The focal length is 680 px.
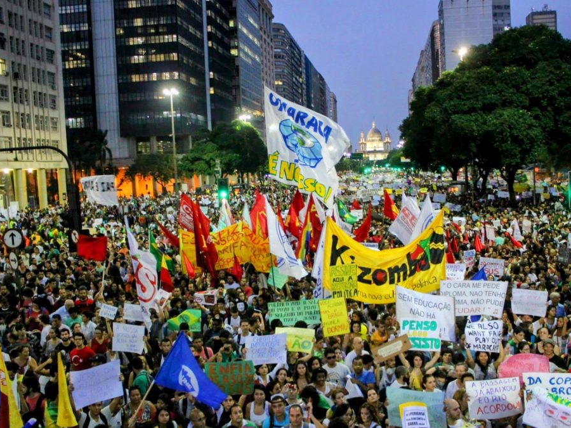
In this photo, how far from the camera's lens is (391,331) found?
32.2 ft

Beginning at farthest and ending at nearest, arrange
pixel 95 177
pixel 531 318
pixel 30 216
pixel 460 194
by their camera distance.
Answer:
pixel 460 194
pixel 30 216
pixel 95 177
pixel 531 318

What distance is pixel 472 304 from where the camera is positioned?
9474mm

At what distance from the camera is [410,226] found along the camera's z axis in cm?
1626

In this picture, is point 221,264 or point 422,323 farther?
point 221,264

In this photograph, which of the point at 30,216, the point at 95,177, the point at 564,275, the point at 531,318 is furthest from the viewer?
the point at 30,216

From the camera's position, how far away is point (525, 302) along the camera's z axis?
10369mm

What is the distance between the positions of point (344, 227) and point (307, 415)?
11.1 meters

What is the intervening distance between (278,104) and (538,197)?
110 feet

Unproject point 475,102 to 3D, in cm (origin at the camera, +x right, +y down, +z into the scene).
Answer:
(1152, -677, 4125)

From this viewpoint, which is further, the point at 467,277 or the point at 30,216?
the point at 30,216

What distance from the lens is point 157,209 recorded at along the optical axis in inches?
1611

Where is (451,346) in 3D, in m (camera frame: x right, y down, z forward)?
(2.29, 1.83, 9.41)

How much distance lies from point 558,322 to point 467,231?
13.5 m

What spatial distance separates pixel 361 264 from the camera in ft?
35.9

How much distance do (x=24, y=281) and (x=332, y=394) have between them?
11.6 metres

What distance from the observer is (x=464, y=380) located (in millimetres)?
7401

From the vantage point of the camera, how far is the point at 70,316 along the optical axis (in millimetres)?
11566

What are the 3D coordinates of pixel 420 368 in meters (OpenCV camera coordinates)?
(1.63, 1.87, 8.24)

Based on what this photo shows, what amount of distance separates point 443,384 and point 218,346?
334cm

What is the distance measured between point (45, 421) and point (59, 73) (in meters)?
62.3

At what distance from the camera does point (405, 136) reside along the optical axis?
58066 mm
